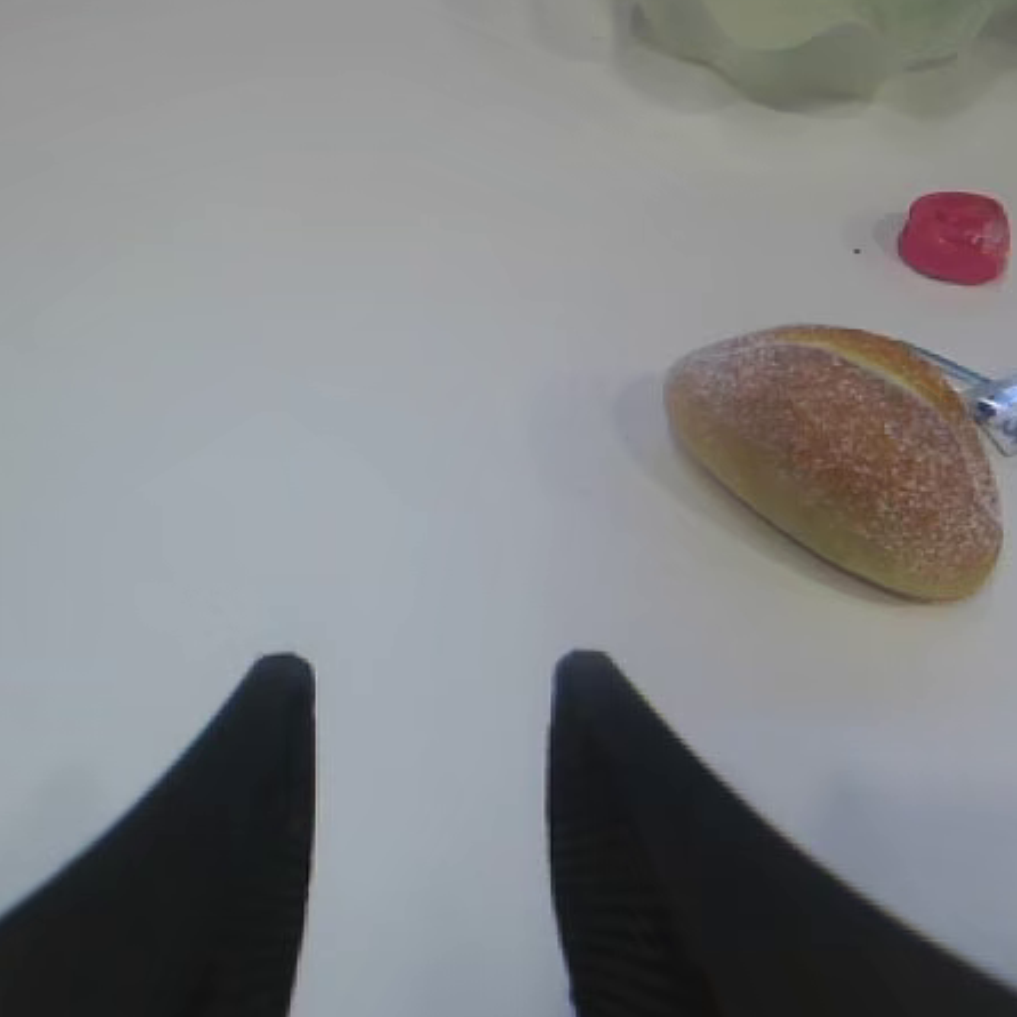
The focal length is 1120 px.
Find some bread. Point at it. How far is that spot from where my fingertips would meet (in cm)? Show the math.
Where the fingertips would meet: at (431, 734), depth ≈ 12.0 cm
Bread: at (823, 423), depth ≈ 34.5 cm
Forward = object depth − fingertip depth = 34.5 − 12.0 = 22.5 cm
Right of the fingertips ≈ 12.4 cm
Down from the fingertips ≈ -3.6 cm
Straight-line distance = √(forward² + right² + down²) = √(22.5² + 12.4² + (-3.6)²) = 25.9 cm
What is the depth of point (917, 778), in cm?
33.8
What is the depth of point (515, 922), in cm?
31.7
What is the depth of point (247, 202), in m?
0.503
